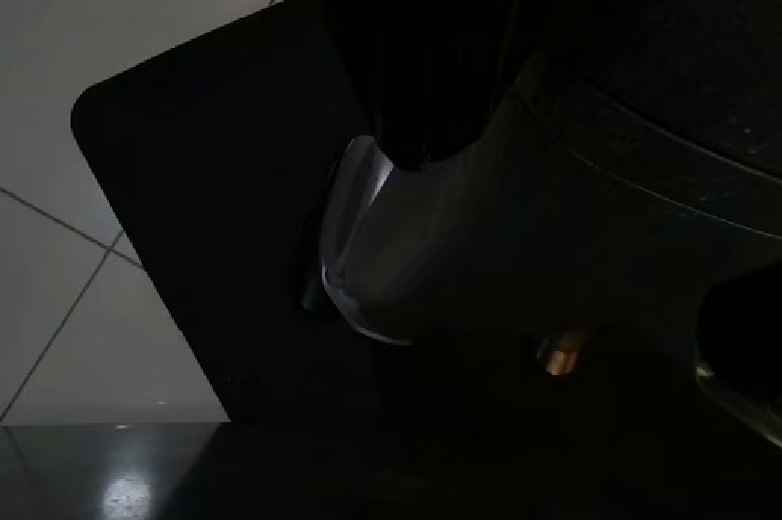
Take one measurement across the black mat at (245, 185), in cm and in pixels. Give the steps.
Physical size ≈ 39.6 cm
Opposite edges: (186, 42), (341, 415)
Apparent size = √((341 − 186)² + (415 − 42)²) = 404 px
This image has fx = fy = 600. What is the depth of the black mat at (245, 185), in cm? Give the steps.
Distance = focal length × physical size ÷ apparent size = 600 × 39.6 ÷ 404 = 58.8 cm
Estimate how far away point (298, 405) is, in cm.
57.2
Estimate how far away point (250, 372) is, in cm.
57.1
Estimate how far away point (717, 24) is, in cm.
11.4
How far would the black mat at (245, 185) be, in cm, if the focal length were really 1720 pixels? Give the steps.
Distance = focal length × physical size ÷ apparent size = 1720 × 39.6 ÷ 404 = 168.6 cm
